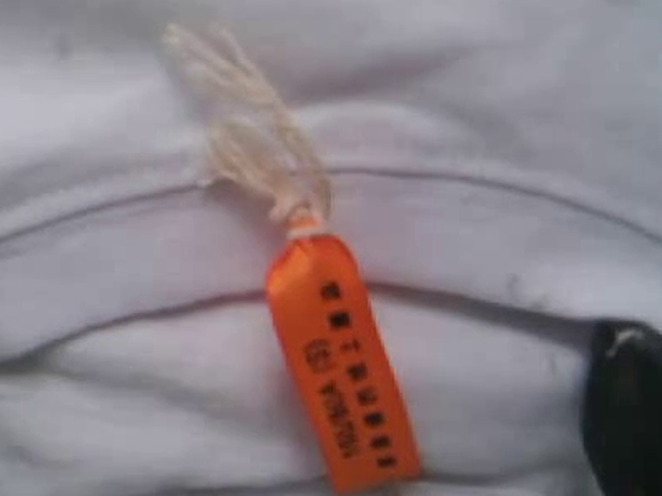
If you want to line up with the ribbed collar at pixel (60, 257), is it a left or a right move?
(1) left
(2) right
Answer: (1) left
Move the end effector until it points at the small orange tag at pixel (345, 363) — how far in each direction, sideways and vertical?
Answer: 11 mm right / 7 mm up.
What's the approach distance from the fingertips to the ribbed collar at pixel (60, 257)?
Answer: 6 mm.
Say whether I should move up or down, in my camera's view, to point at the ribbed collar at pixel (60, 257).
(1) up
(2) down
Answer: (1) up
